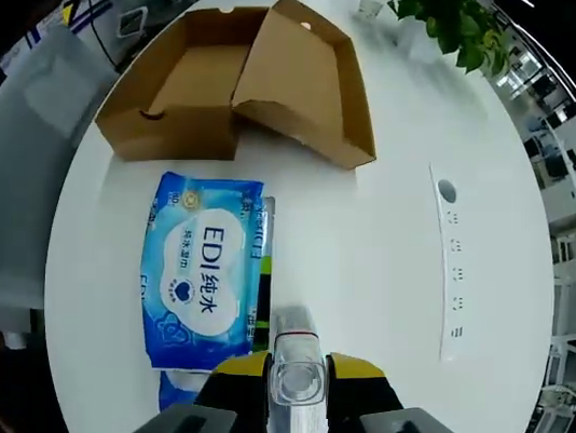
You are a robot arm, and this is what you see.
Between the white socket strip at (x=451, y=271) and the surface at (x=357, y=153), how far is it? I need it in inches. Just the number.
Answer:
8.3
What's the distance from my viewpoint to the wipes pack at (x=201, y=274)? I need it in inches. Just the number.
Answer:
7.1
i need the depth for the box at (x=183, y=88)
I need it in inches. Just the number.
Answer:
11.3
What's the distance between the surface at (x=356, y=257) and the box at (x=183, y=88)? I need it in inches. Just the number.
Answer:
13.6
What's the depth to the white socket strip at (x=451, y=271)? I need it in inches. Just the number.
Answer:
10.0
Estimate how far from the lens the surface at (x=164, y=259) is. I need it in inches. Just the number.
Answer:
7.1
